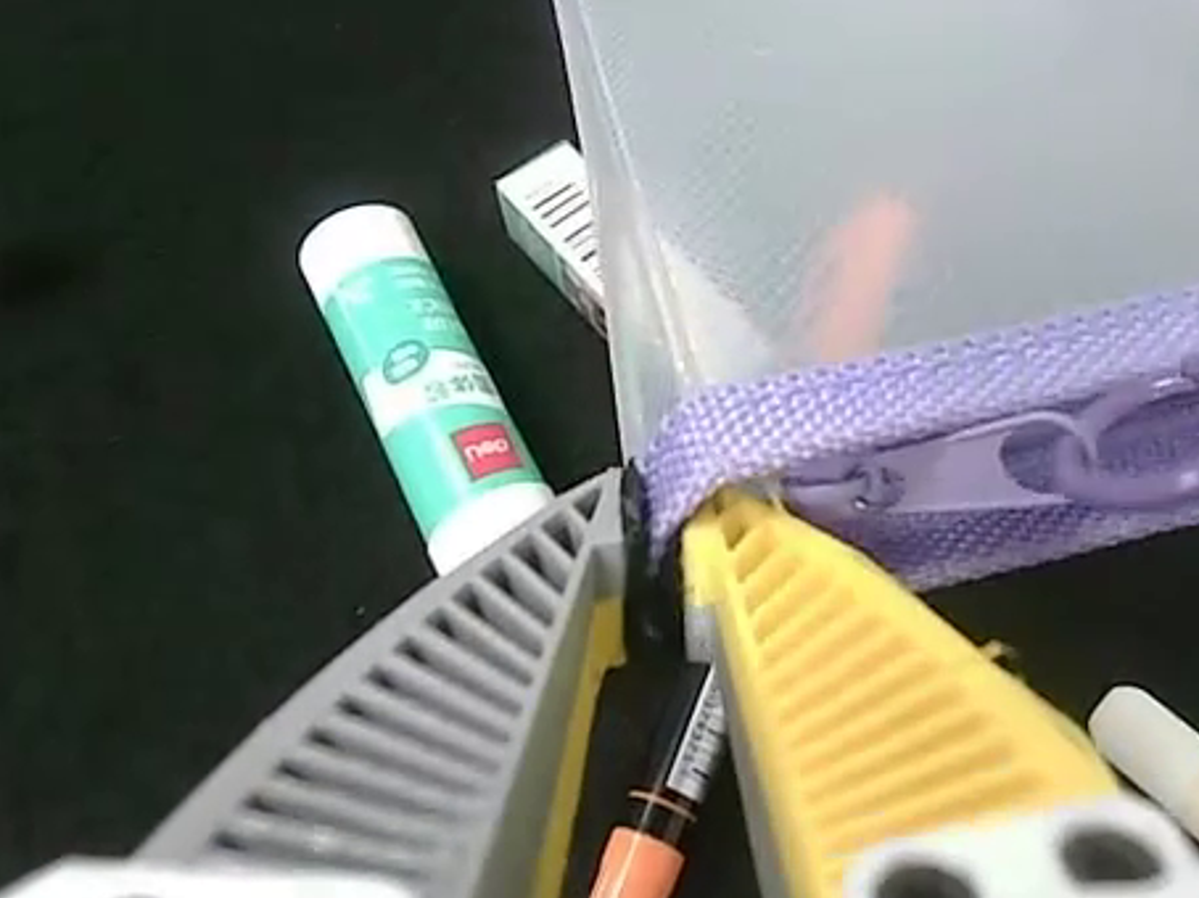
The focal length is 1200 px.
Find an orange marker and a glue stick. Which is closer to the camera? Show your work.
Orange marker: at (637, 849), depth ≈ 16.4 cm
Glue stick: at (426, 368), depth ≈ 18.7 cm
Compare the depths: 16.4 < 18.7
Answer: orange marker
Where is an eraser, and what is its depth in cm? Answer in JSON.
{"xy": [555, 212], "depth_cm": 20.6}
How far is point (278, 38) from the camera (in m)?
0.255
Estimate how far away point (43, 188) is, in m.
0.232
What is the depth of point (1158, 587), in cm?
19.5
